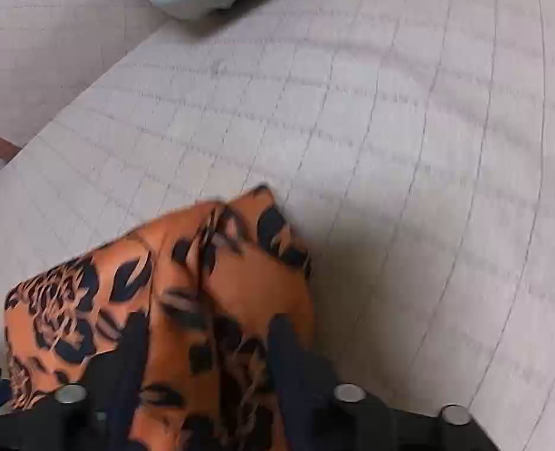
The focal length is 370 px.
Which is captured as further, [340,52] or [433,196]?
[340,52]

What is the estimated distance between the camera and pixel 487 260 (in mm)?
143

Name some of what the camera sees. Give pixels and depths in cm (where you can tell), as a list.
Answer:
- beige bolster [38,34]: 37.9 cm
- garment [199,314]

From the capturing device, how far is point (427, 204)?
6.51 inches

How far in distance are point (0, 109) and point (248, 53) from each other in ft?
1.529

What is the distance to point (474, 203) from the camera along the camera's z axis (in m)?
0.153

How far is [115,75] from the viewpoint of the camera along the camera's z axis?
39.7 centimetres

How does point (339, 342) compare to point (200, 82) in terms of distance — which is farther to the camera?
point (200, 82)

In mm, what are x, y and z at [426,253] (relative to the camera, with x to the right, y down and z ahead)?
(69, 12, 158)

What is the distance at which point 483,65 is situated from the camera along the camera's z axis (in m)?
0.169

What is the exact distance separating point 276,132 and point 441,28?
0.129 m

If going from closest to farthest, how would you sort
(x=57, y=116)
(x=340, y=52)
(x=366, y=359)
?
(x=366, y=359) → (x=340, y=52) → (x=57, y=116)

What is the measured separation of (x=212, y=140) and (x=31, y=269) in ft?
0.837

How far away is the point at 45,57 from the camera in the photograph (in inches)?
15.99

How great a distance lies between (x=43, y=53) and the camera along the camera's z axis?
40.0 centimetres

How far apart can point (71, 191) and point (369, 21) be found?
12.76 inches

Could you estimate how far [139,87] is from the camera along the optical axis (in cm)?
34.6

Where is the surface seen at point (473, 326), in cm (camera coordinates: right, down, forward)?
(8.5, 4.1, 13.7)
